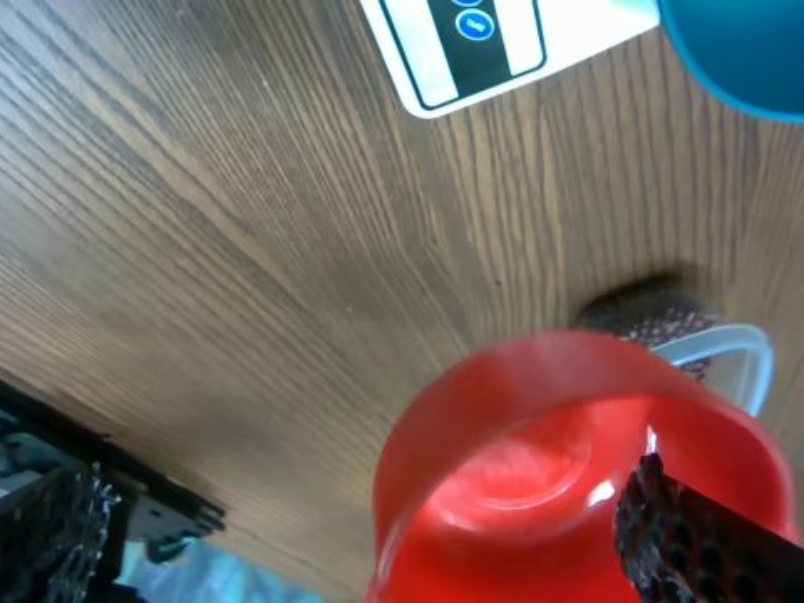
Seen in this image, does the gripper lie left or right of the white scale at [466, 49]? left
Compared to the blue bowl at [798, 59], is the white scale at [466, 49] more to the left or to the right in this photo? left
